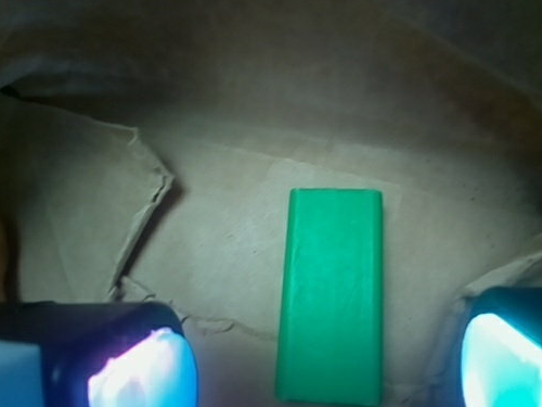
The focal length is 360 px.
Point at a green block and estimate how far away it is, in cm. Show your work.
Pixel: (330, 341)
Edge pixels: (327, 402), (341, 190)
Size in the image = √((341 - 327)² + (402 - 190)²) = 212 px
Physical size ≈ 6.1 cm
Distance = focal length × physical size / size in the image = 360 × 6.1 / 212 = 10.4 cm
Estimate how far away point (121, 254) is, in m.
0.126
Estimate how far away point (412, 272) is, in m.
0.119
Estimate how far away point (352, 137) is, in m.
0.133
